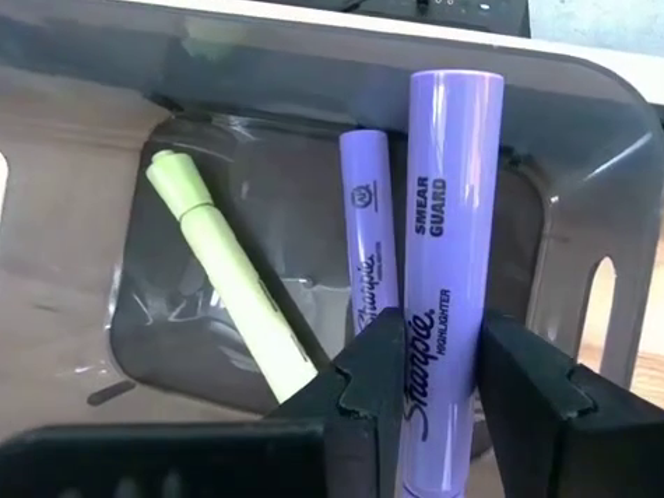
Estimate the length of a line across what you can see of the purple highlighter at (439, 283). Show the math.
Physical size ≈ 1.6 cm
Endpoints: (404, 282), (485, 286)
Size in the image = √((485 - 404)² + (286 - 282)²) = 81 px
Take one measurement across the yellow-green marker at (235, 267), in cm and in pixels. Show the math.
Physical size ≈ 1.7 cm
Endpoints: (211, 282), (250, 260)
Size in the image = √((250 - 211)² + (282 - 260)²) = 45 px
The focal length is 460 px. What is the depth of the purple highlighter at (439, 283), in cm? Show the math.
Depth = focal length · physical size / size in the image = 460 · 1.6 / 81 = 9.1 cm
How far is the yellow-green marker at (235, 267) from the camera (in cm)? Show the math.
Depth = focal length · physical size / size in the image = 460 · 1.7 / 45 = 17.4 cm
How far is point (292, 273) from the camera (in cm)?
19.2
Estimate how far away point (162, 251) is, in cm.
20.1
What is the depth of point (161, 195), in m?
0.18
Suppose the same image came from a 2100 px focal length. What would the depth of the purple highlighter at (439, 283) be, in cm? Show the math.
Depth = focal length · physical size / size in the image = 2100 · 1.6 / 81 = 41.5 cm
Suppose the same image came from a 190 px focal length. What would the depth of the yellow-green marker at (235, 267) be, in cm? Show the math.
Depth = focal length · physical size / size in the image = 190 · 1.7 / 45 = 7.2 cm
